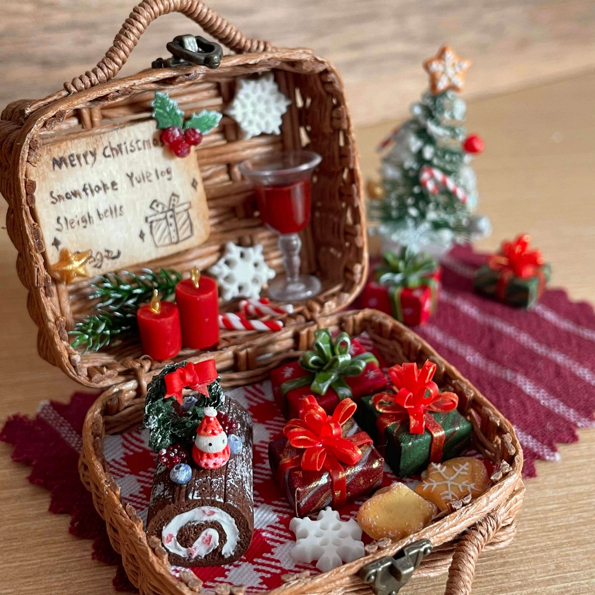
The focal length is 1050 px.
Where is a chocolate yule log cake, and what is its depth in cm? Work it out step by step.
Position in the image: (200, 466)
Edges: (189, 363), (209, 564)
Span in the image = √((209 − 189)² + (564 − 363)²) = 202 px
Real span ≈ 2.3 cm
Depth = focal length × real span ÷ span in the image = 1050 × 2.3 ÷ 202 = 12.0 cm
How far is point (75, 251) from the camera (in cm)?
13.6
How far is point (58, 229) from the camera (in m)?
0.134
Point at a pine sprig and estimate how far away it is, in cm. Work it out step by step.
Position in the image: (120, 305)
Edges: (71, 344), (174, 269)
Span in the image = √((174 − 71)² + (344 − 269)²) = 127 px
Real span ≈ 1.7 cm
Depth = focal length × real span ÷ span in the image = 1050 × 1.7 ÷ 127 = 14.1 cm
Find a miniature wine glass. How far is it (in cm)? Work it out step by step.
Position in the image: (286, 213)
Edges: (279, 152), (295, 300)
Span in the image = √((295 − 279)² + (300 − 152)²) = 149 px
Real span ≈ 2.1 cm
Depth = focal length × real span ÷ span in the image = 1050 × 2.1 ÷ 149 = 14.8 cm
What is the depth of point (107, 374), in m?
0.135
